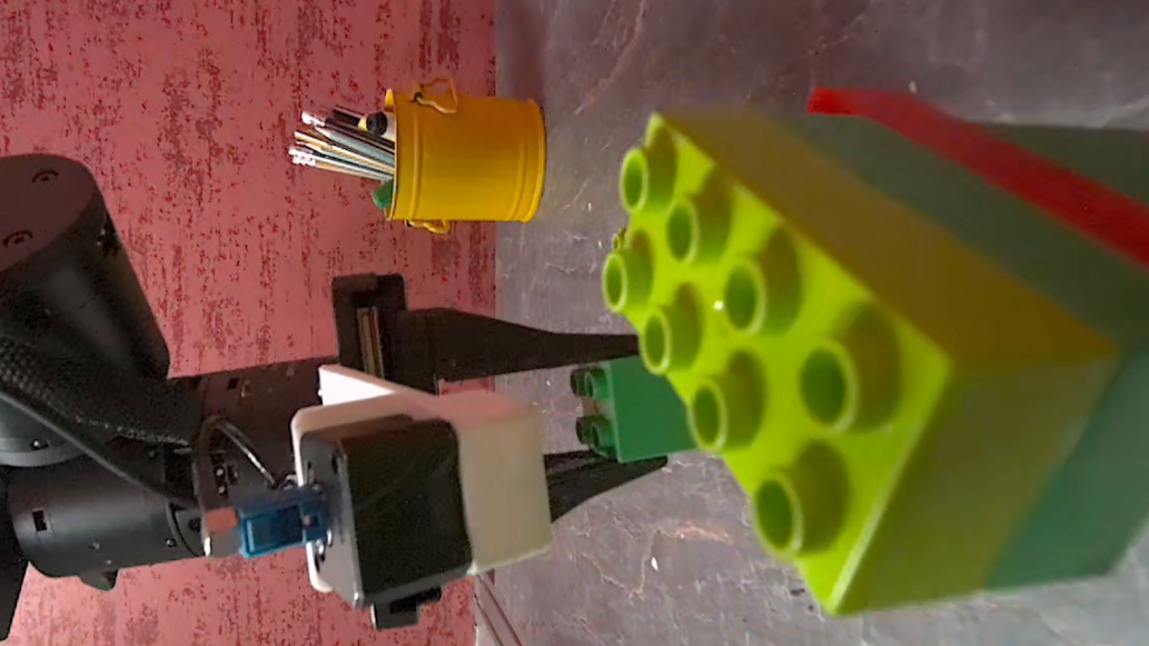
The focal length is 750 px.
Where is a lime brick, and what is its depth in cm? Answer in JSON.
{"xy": [888, 384], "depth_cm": 7.0}
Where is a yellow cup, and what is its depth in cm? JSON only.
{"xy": [465, 142], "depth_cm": 55.4}
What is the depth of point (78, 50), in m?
0.70
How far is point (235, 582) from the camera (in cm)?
77.0
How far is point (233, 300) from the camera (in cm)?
74.5
